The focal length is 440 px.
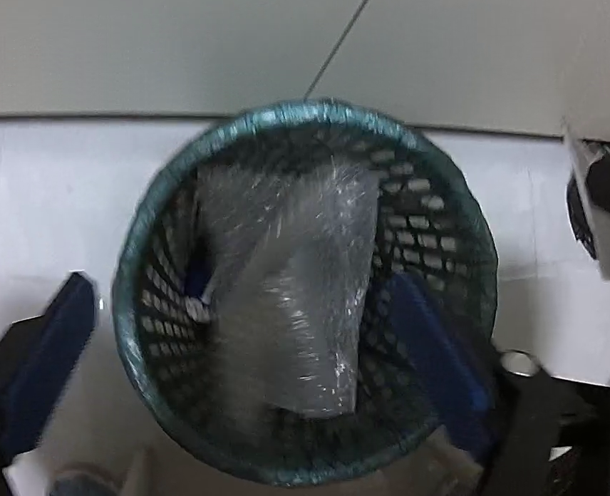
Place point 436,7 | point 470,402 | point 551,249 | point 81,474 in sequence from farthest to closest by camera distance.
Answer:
point 551,249 > point 81,474 > point 436,7 > point 470,402

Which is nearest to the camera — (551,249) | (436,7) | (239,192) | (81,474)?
(436,7)

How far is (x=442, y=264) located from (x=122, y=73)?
0.315 metres

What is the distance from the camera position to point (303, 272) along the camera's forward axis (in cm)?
39.9

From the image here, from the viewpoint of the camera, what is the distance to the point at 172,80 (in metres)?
0.342

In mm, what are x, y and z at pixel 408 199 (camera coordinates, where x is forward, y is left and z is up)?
(366, -89, 39)

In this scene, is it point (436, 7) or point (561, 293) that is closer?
point (436, 7)

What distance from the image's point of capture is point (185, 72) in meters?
0.326

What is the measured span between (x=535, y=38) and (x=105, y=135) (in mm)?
489

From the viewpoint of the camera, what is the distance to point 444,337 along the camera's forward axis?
99 millimetres

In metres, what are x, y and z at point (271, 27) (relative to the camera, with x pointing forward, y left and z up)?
(0.264, 0.019, 0.145)

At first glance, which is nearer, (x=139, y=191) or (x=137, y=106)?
(x=137, y=106)

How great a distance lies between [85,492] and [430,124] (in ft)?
2.060

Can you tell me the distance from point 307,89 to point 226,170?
0.112 meters

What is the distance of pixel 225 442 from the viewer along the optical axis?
296 mm

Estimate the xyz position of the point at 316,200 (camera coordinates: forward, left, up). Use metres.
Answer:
(0.389, -0.011, 0.042)

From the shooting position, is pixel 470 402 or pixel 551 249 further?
pixel 551 249

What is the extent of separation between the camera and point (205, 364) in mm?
416

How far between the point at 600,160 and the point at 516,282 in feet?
1.844

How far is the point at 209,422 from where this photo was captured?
31.0 centimetres

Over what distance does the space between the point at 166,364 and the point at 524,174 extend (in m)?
0.604

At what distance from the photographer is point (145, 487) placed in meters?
0.418

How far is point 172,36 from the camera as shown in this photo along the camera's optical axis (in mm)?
267
